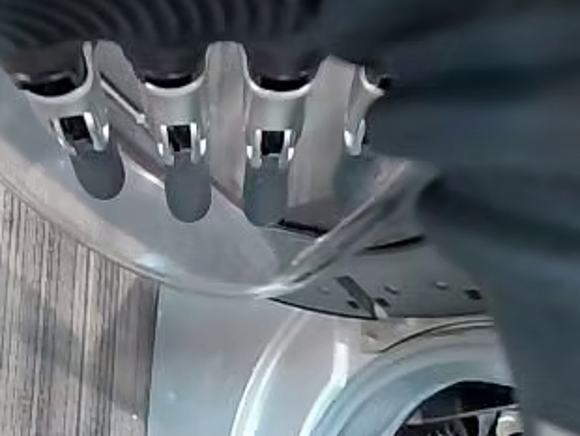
Q: What's the camera depth reading for the point at (14, 348)?
A. 542 millimetres B. 267 millimetres
A: A.
Q: ok so the point at (178, 294) and the point at (369, 124), which one is further away from the camera in this shot
A. the point at (369, 124) B. the point at (178, 294)
A: B.
Q: In this picture, how far from the camera is the point at (19, 171)?
A. 233 millimetres B. 107 millimetres
A: A.
Q: Taking depth into account, what's the distance between the point at (354, 27) and the point at (178, 294)?
A. 557 millimetres B. 1177 millimetres
A: A.
Q: Along the viewing direction, how far away is the point at (68, 251)?
A. 350 millimetres B. 592 millimetres C. 122 millimetres D. 206 millimetres
A: B.
Q: How much distance separates the camera from the point at (354, 27)?
A. 150 millimetres B. 68 millimetres C. 46 millimetres D. 101 millimetres
A: B.
Q: Looking at this photo, what's the depth of the point at (567, 433)?
A. 109 millimetres B. 63 millimetres C. 189 millimetres D. 36 millimetres
A: B.
